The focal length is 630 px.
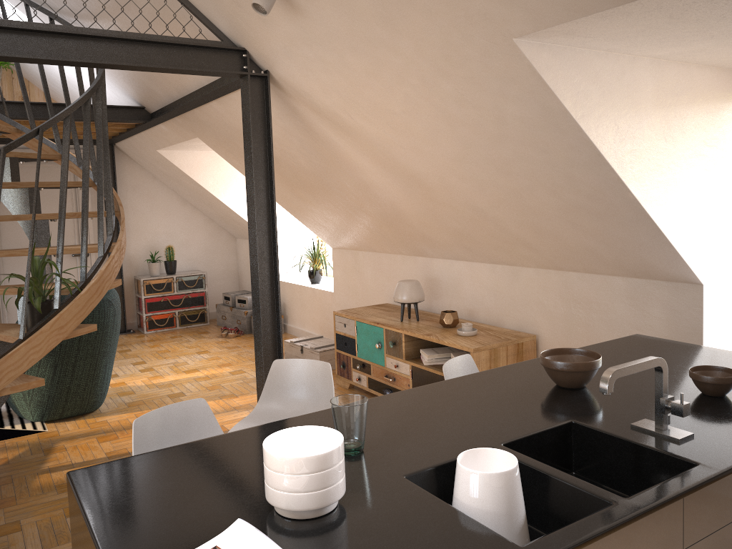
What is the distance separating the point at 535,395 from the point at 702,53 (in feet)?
6.09

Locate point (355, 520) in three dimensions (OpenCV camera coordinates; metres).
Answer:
(-0.02, 0.58, 1.35)

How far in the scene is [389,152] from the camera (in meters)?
3.91

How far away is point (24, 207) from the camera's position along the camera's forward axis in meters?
4.53

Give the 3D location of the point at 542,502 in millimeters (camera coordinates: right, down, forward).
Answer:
(434, 628, 1561)

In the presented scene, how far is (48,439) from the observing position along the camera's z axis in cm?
441

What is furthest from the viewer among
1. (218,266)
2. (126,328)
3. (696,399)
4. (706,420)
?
(218,266)

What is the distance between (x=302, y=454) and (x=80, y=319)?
2.69m

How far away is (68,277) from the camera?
7703mm

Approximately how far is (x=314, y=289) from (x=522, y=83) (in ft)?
15.1

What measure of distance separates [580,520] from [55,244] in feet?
24.8

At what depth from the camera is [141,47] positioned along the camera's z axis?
3.48m

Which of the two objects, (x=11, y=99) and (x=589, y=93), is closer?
(x=589, y=93)

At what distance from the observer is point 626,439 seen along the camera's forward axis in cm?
173

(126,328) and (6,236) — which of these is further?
(126,328)

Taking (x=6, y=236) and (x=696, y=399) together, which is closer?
(x=696, y=399)

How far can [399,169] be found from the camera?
4.03m

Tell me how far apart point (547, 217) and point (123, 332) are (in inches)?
241

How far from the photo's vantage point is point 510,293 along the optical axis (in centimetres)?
445

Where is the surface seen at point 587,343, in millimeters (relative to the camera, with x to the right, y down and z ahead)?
(1371, 594, 3924)

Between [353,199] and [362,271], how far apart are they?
127 cm

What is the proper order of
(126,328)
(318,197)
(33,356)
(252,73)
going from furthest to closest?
(126,328) → (318,197) → (252,73) → (33,356)

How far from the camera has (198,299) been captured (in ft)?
26.9
